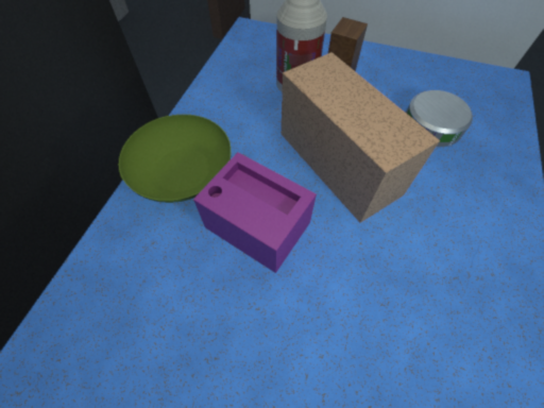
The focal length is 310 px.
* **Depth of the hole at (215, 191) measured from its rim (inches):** 0.6 inches
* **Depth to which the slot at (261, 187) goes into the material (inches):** 0.5 inches
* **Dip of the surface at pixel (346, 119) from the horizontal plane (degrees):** 0 degrees
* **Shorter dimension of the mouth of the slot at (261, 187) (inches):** 1.0 inches
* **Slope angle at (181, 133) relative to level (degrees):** 38 degrees
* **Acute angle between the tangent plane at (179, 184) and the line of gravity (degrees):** 90 degrees
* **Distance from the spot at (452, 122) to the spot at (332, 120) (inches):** 8.0 inches
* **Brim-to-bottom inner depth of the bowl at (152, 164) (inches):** 1.3 inches
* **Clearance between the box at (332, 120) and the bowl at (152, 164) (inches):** 3.1 inches
